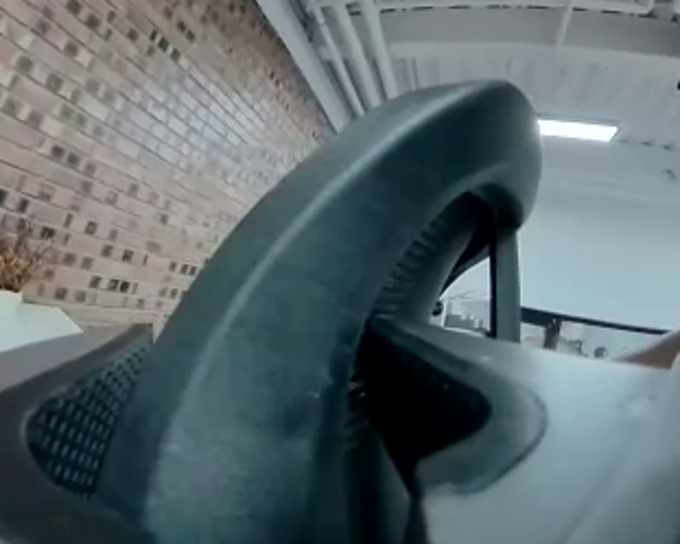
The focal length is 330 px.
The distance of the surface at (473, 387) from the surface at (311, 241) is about 4.4 cm.
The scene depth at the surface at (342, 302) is 7.8 cm.
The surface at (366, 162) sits 6.9 cm from the camera.
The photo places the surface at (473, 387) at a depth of 7.0 cm.
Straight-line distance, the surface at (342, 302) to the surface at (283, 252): 2.1 cm.
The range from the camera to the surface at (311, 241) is 6.7 cm.
